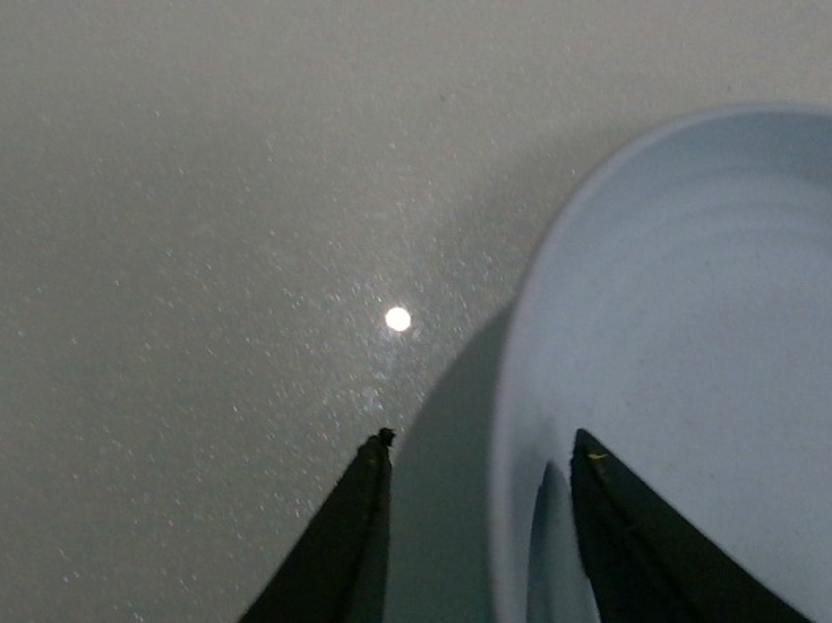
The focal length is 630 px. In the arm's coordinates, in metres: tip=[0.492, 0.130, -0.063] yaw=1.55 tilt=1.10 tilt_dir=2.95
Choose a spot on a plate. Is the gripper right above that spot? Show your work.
Plate: pixel (723, 385)
Spot straight below the gripper: (460, 431)
Error right in the picture: about 0.063 m
Error up in the picture: about 0.019 m
Picture right, in the arm's axes = (cos(yaw), sin(yaw)) = (cos(1.55), sin(1.55)) = (0.021, 1.000)
Picture up, in the arm's axes = (-sin(yaw), cos(yaw)) = (-1.000, 0.021)
Move = error right * picture right + error up * picture up = 0.063 * (0.021, 1.000) + 0.019 * (-1.000, 0.021) = (-0.018, 0.063) m
Goal = tip + move = (0.492, 0.130) + (-0.018, 0.063) = (0.474, 0.193) m
Length of the move = sqrt((-0.018)^2 + 0.063^2) = 0.066 m
Lined up (within 0.02 m)? 0.066 >= 0.02, so no
